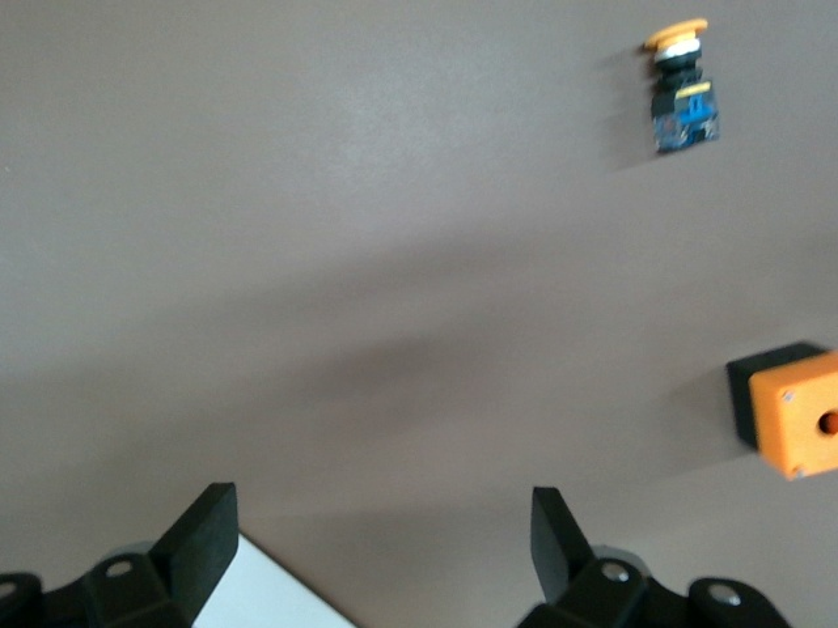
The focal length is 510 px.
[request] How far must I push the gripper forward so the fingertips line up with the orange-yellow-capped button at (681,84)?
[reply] Roughly 0.205 meters.
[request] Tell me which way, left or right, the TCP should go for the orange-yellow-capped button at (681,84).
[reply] Right.
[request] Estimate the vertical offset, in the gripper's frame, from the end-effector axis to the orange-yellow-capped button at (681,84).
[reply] Up by 0.197 meters.
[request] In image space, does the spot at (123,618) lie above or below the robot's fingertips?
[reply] Below.
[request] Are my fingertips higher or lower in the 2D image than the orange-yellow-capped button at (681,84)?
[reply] Lower.
